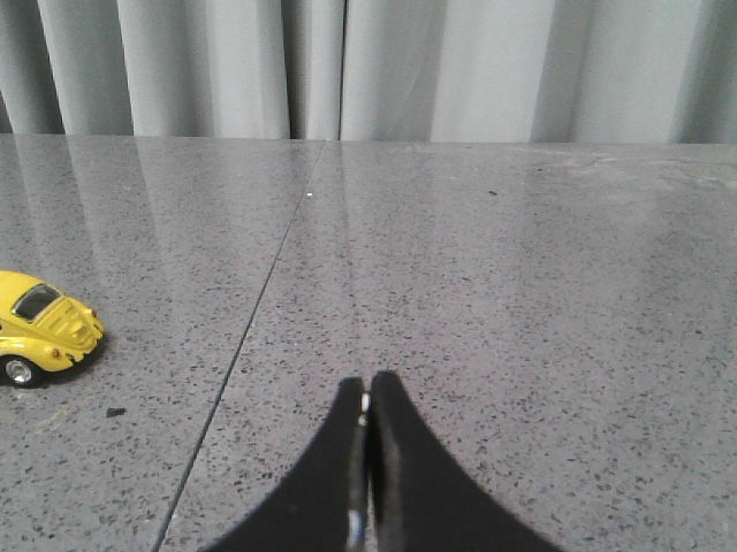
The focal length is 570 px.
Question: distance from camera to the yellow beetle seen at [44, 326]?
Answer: 254 mm

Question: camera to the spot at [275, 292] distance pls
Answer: 335 mm

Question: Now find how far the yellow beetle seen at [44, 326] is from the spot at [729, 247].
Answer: 425 mm

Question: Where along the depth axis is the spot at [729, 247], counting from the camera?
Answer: 400 mm

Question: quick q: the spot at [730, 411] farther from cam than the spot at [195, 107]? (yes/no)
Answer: No

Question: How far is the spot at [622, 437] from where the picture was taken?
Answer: 229 mm

